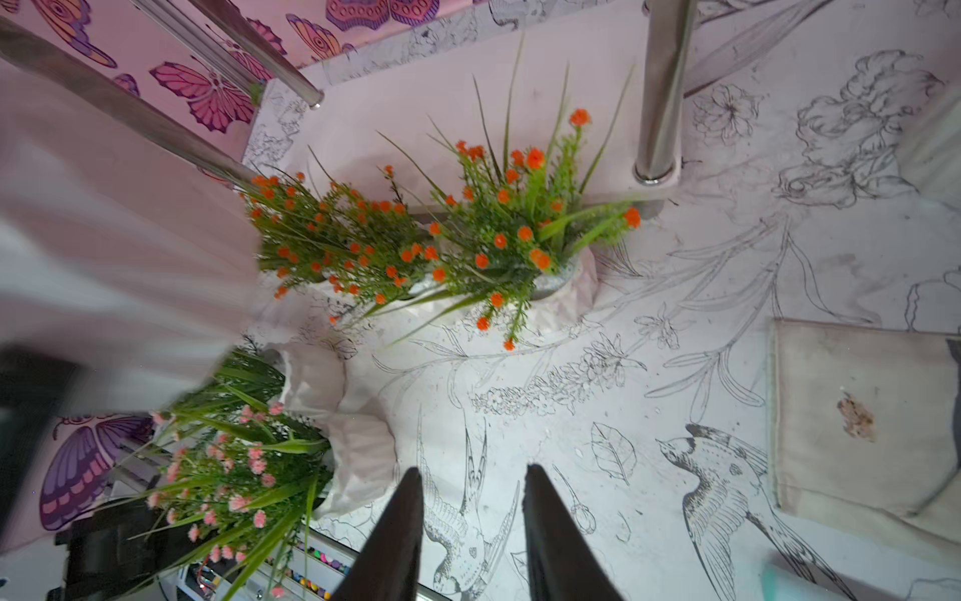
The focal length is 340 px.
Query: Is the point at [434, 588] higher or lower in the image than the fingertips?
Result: Lower
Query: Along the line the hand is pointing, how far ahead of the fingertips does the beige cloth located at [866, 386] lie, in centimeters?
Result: 12.3 cm
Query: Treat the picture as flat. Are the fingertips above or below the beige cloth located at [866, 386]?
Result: Below
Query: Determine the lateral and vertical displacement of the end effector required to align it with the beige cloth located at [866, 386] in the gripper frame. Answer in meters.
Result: Right by 0.273 m, down by 0.070 m
